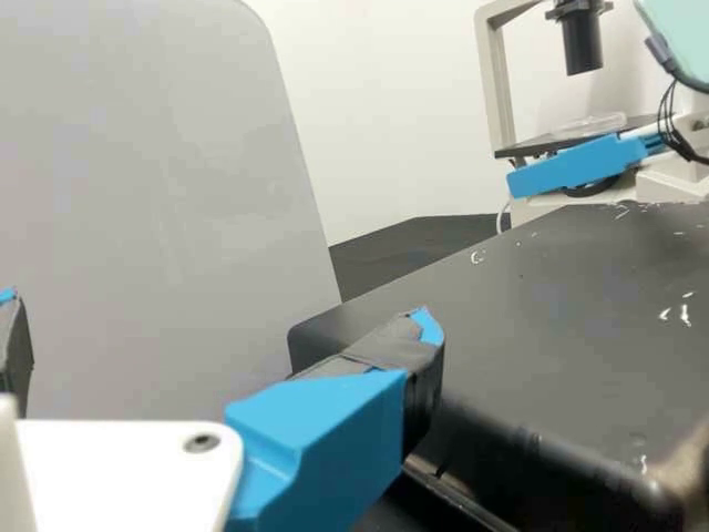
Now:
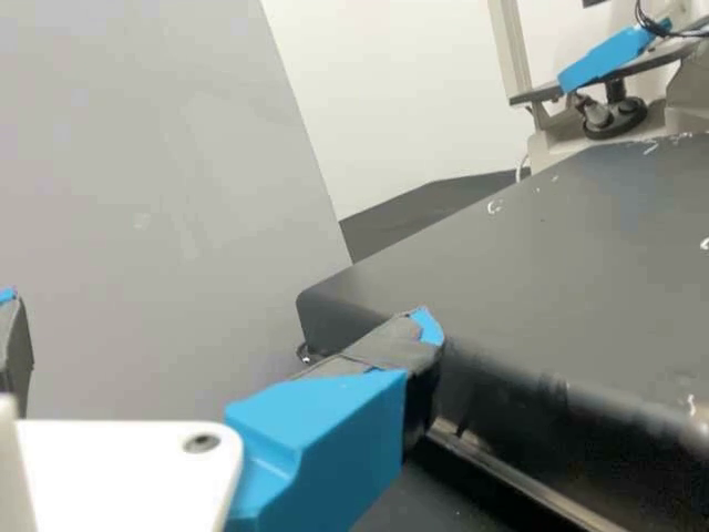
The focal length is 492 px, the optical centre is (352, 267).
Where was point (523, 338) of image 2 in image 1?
[501, 390]
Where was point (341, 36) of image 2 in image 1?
[339, 74]
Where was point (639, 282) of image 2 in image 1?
[605, 345]
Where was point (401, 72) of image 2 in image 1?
[393, 113]
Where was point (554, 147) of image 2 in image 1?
[533, 200]
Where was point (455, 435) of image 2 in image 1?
[435, 476]
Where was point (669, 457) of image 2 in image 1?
[623, 509]
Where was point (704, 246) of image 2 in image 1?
[663, 316]
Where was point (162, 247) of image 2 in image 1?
[166, 277]
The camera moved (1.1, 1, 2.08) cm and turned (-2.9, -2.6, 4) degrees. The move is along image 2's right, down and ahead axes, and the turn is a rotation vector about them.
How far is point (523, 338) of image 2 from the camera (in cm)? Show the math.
In image 1: (501, 390)
Lens distortion: small
Without the rotation = (501, 390) rotated by (2.9, 2.6, -4) degrees = (531, 354)
Disparity in y = 354 - 338 = 16 px
Pixels from centre = 354 - 267 = 87 px
Depth = (focal length * move down - pixels from centre * move ahead) / disparity = (492 * 1 - 87 * 2.08) / 16 = (492 - 180.96) / 16 = 311.04 / 16 = 19.4 cm
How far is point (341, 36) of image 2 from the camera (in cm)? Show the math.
In image 1: (339, 74)
Lens distortion: small
Without the rotation = (339, 74) rotated by (2.9, 2.6, -4) degrees = (347, 45)
Disparity in y = 45 - 36 = 9 px, too small to triangulate
Depth by eye: about 107.5 cm
